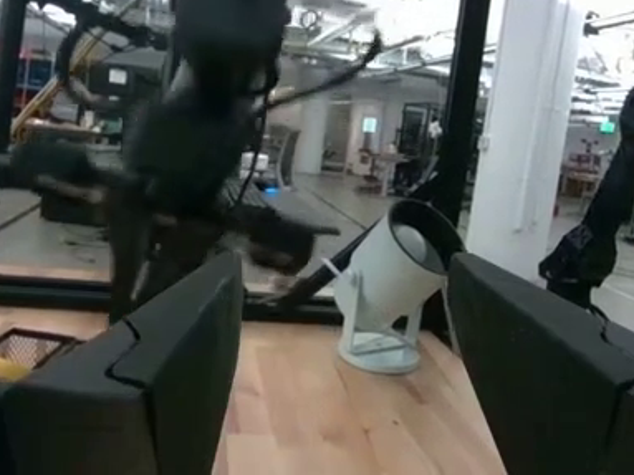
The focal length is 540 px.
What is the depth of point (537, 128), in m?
3.82
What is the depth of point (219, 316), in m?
0.09
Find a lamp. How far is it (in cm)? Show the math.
Position in the image: (391, 278)
Opposite edges: (351, 363), (415, 201)
Size in the image = √((415 − 351)² + (363 − 201)²) = 174 px
Actual size ≈ 21.8 cm
Depth = focal length × actual size ÷ size in the image = 540 × 21.8 ÷ 174 = 67.7 cm
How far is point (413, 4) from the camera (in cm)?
492.2
